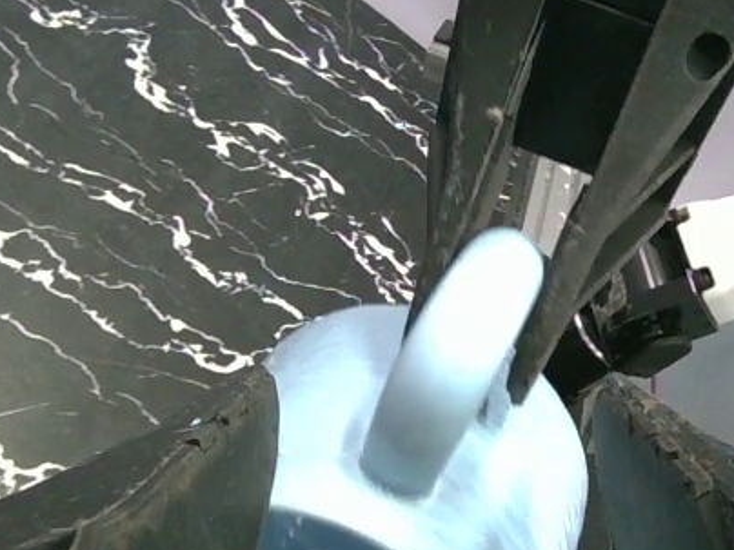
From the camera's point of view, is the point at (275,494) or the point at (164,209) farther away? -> point at (164,209)
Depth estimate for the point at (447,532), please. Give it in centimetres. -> 14.0
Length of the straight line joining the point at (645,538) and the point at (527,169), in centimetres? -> 60.6
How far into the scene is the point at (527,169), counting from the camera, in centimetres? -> 69.0
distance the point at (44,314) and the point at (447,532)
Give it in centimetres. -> 30.5
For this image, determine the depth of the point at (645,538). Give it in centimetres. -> 10.8
